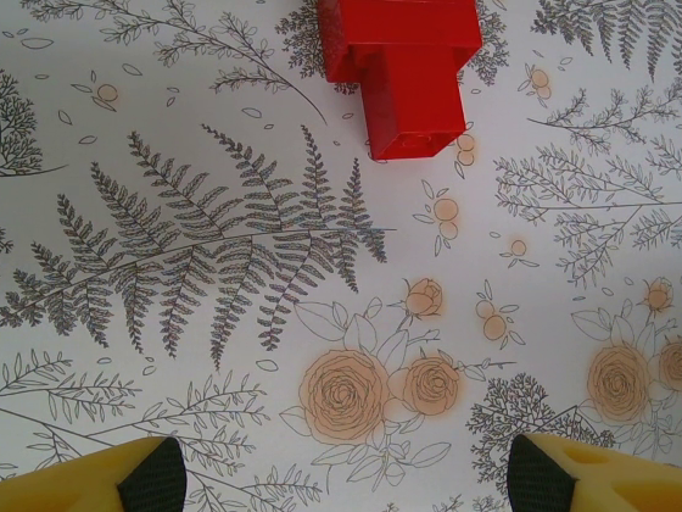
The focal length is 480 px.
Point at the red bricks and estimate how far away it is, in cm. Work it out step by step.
Position in the image: (401, 64)
Endpoints: (326, 75), (457, 75)
Apparent size = 457 - 326 = 131 px
True size ≈ 5.7 cm
Distance = focal length × true size / apparent size = 480 × 5.7 / 131 = 20.9 cm
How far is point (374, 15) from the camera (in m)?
0.194
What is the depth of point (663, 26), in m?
0.280
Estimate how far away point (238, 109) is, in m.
0.207
